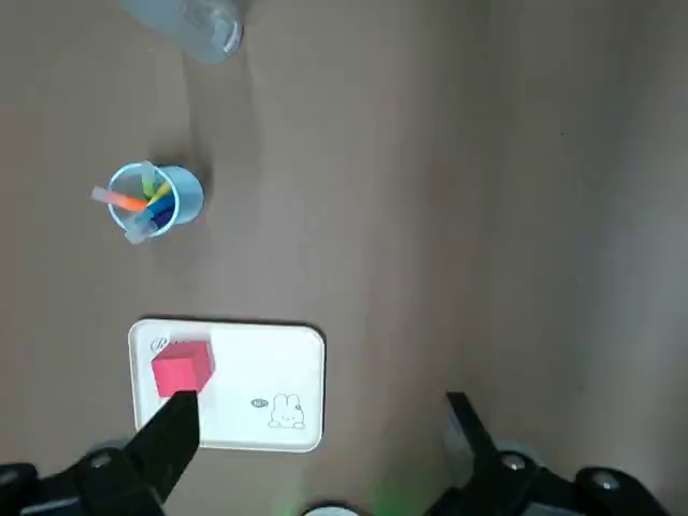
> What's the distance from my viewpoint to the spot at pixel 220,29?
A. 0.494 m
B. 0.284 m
A.
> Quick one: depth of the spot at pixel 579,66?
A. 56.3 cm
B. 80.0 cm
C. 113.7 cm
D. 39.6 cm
A.
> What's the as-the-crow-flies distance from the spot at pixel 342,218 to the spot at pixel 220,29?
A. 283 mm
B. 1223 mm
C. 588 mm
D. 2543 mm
A.
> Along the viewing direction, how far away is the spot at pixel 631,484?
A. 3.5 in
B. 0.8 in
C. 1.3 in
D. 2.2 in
A.
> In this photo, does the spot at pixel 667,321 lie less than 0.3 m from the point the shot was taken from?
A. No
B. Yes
A.
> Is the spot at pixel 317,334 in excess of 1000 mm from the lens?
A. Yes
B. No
B.
